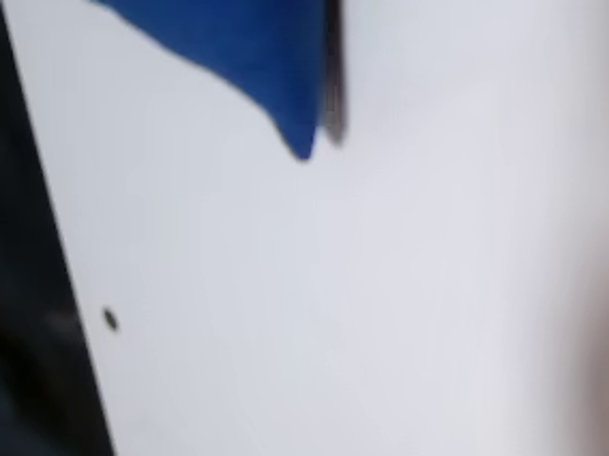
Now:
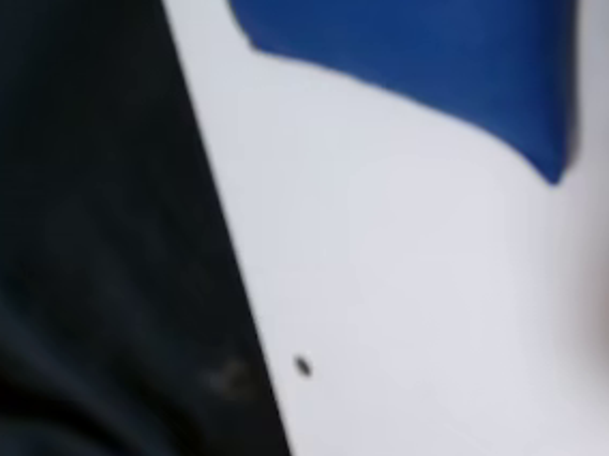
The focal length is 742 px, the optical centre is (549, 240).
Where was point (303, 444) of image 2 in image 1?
[112, 404]
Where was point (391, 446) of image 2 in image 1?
[193, 420]
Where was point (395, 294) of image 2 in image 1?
[197, 260]
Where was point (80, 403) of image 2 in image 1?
out of view
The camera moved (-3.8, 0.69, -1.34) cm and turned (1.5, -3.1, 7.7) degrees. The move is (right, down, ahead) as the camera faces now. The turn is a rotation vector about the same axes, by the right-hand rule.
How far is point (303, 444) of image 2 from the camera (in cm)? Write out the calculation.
In image 1: (112, 404)
Lens distortion: small
With the camera's turn undone = (112, 404) rotated by (-1.5, 3.1, -7.7) degrees = (188, 473)
Shift in x = 188 - 303 = -115 px
Pixels from centre = 188 - 549 = -361 px
Depth = (focal length * move right - pixels from centre * move ahead) / shift = (742 * (-3.8) - (-361) * (-1.34)) / (-115) = (-2819.6 - 483.74) / (-115) = -3303.34 / (-115) = 28.7 cm
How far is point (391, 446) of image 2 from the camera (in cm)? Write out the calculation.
In image 1: (193, 420)
Lens distortion: small
With the camera's turn undone = (193, 420) rotated by (-1.5, 3.1, -7.7) degrees = (267, 479)
Shift in x = 267 - 391 = -124 px
Pixels from centre = 267 - 549 = -282 px
Depth = (focal length * move right - pixels from centre * move ahead) / shift = (742 * (-3.8) - (-282) * (-1.34)) / (-124) = (-2819.6 - 377.88) / (-124) = -3197.48 / (-124) = 25.8 cm
